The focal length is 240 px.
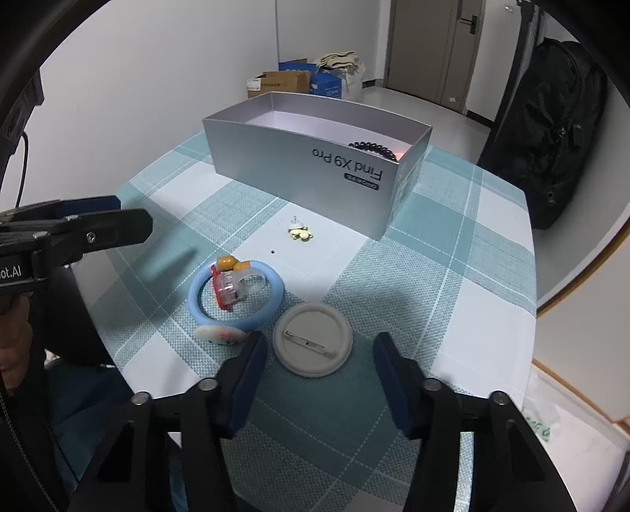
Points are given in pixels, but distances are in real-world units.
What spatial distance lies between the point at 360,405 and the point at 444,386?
5.0 centimetres

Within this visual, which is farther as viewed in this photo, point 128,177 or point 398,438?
point 128,177

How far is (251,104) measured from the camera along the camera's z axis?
0.671ft

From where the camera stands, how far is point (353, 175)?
13.8cm

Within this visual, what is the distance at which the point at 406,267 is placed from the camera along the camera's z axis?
15.5 centimetres

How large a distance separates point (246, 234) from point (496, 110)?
2.49 m

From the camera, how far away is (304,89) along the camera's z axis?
898 mm

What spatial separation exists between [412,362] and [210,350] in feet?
0.34

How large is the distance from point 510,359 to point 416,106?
2169mm

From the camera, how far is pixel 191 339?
4.85 inches

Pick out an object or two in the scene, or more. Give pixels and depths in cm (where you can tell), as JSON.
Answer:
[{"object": "plastic bag", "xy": [542, 415]}, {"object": "light-blue bangle", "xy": [236, 294]}, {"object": "round white pin badge", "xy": [313, 340], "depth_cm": 12.5}, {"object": "small yellow-white earring", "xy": [299, 232], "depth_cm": 16.2}, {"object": "dark bead bracelet", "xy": [374, 149]}]

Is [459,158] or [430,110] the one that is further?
[430,110]

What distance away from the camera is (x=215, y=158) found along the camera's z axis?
20.3cm

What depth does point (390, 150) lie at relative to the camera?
0.623ft

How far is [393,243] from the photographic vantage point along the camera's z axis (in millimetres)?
167

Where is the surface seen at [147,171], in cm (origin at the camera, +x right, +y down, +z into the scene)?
(-22.3, -13.2, 23.3)

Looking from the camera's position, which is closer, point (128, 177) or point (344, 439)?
point (344, 439)

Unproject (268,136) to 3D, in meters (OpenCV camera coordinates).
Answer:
(-0.037, -0.097, 0.149)
